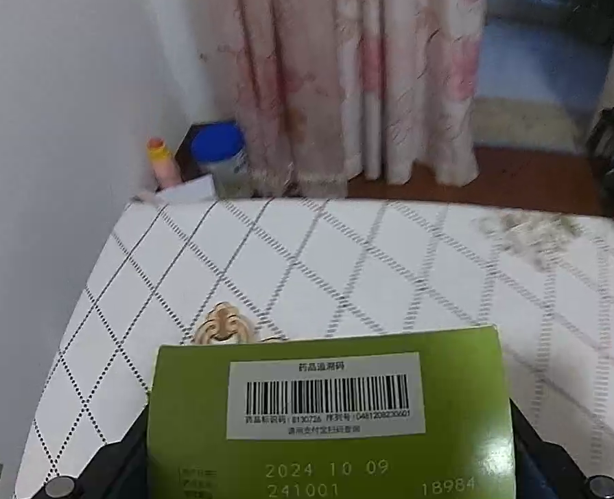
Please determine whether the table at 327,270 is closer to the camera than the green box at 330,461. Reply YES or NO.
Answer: NO.
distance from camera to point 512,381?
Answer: Roughly 28.1 cm.
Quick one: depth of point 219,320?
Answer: Roughly 35.0 cm.
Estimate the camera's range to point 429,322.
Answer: Roughly 32.4 cm.
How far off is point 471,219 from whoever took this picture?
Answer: Roughly 38.8 cm.
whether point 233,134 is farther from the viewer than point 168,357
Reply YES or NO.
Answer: YES.
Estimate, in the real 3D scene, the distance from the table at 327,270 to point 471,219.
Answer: Roughly 15.1 cm.
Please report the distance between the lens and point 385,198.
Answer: Roughly 104.4 cm.
